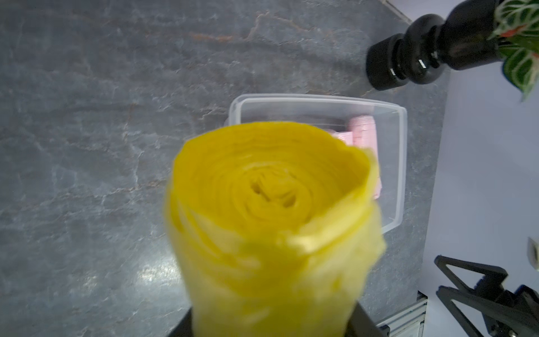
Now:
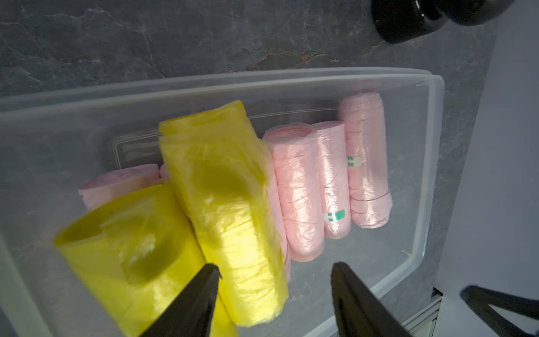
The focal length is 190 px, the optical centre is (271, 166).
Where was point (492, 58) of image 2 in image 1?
[446, 106]
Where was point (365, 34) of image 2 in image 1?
[362, 83]
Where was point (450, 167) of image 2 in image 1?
[423, 181]
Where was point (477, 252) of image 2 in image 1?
[450, 252]
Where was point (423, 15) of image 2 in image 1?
[395, 76]
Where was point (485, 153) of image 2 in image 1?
[448, 172]
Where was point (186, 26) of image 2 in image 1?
[272, 71]
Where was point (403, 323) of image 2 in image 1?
[394, 316]
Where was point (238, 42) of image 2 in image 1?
[295, 81]
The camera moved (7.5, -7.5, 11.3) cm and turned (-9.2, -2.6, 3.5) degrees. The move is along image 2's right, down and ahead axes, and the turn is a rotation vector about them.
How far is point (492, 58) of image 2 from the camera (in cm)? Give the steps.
In image 1: (446, 106)
Lens distortion: small, but non-square pixels can throw off triangulation
Estimated depth ≈ 38.9 cm
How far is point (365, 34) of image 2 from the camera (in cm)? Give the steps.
In image 1: (362, 83)
Lens distortion: small, but non-square pixels can throw off triangulation
Estimated depth ≈ 23.7 cm
